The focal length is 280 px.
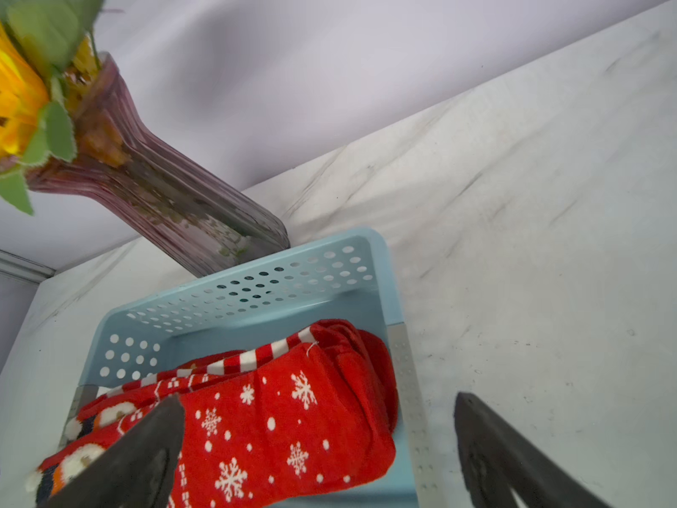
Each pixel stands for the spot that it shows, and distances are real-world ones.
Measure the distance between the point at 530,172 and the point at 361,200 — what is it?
0.503 feet

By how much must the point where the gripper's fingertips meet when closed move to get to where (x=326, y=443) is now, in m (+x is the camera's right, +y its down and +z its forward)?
(-0.001, 0.067, 0.094)

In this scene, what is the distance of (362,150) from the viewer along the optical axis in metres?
0.348

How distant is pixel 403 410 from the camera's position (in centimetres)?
14.8

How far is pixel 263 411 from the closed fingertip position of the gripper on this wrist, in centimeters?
13.2

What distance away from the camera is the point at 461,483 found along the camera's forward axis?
196mm

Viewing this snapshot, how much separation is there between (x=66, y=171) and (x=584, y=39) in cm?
45.0

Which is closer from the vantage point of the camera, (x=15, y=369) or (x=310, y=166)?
(x=310, y=166)

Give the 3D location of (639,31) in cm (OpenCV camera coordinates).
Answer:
(27.1, -18.8, 27.7)

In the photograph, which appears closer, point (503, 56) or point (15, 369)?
point (503, 56)

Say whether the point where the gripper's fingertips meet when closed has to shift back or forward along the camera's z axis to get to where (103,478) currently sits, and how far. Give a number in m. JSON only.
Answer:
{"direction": "back", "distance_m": 0.036}

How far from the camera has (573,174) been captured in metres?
0.247

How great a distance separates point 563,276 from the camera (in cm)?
22.1

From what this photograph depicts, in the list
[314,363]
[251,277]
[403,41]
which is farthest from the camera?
[403,41]

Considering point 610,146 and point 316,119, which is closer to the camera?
point 610,146

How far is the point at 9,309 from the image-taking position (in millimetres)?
513

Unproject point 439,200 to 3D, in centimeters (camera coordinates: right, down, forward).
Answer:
(9.6, -4.9, 28.2)

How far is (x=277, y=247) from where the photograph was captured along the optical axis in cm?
29.1

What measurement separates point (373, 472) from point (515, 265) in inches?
6.87

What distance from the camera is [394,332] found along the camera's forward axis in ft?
0.543

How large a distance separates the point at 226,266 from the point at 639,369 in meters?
0.297

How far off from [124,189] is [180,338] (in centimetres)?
20.5

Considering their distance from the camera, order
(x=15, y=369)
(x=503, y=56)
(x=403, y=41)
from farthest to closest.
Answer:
(x=15, y=369), (x=503, y=56), (x=403, y=41)

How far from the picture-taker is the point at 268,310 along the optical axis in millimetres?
280

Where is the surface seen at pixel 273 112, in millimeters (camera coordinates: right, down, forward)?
(-81, -162, 341)

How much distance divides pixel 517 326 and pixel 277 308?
198 millimetres

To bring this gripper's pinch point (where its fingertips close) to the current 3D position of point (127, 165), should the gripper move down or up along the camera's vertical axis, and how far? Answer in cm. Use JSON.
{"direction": "up", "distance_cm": 10.3}
